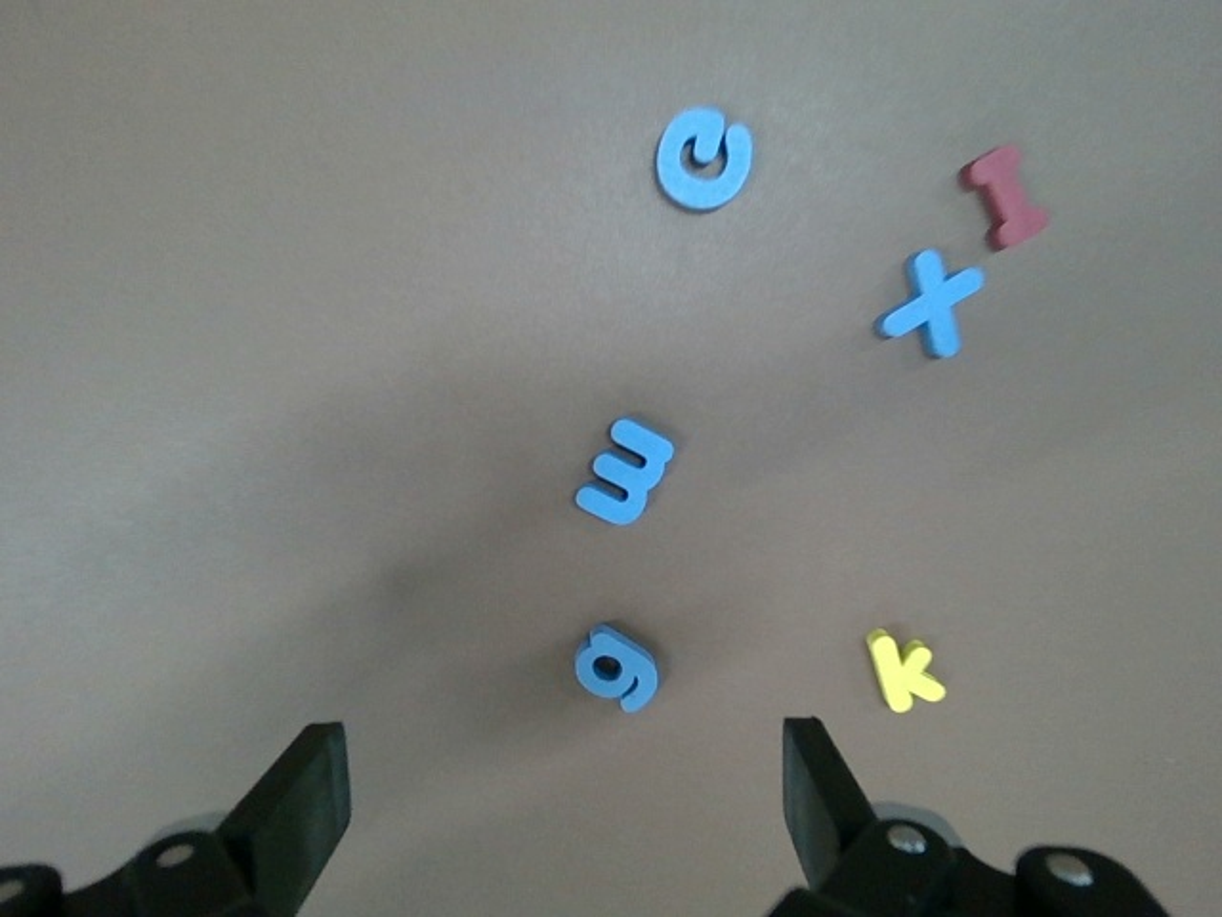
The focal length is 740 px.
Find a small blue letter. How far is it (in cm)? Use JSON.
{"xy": [701, 128], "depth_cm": 24.5}
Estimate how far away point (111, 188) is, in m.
0.248
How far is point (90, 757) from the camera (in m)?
0.289
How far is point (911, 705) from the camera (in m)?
0.294
